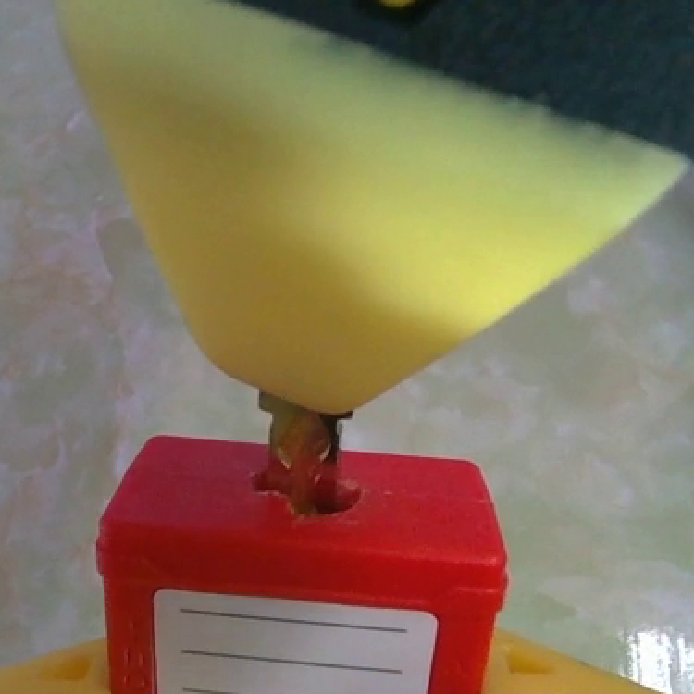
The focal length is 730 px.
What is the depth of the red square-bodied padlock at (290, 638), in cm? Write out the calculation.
Real size ~ 3.6 cm
Edges: (110, 638), (491, 638)
Size in pixels = 491 - 110 = 381 px
Distance from the camera = focal length * real size / size in pixels = 730 * 3.6 / 381 = 6.9 cm
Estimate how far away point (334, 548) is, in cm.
6.5
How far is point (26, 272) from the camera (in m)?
0.326
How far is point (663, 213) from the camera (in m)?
0.324
